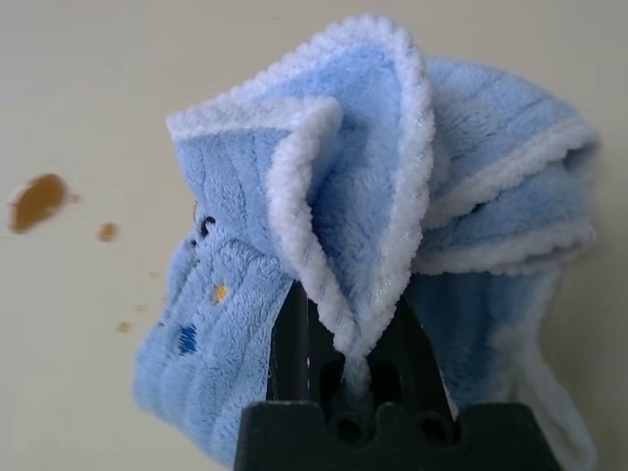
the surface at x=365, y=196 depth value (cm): 9.5
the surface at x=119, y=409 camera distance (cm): 16.6
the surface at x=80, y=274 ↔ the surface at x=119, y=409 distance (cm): 7.3
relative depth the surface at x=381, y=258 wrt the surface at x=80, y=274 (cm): -11.0
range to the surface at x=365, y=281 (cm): 8.8
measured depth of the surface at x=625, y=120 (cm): 14.2
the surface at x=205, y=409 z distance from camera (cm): 11.6
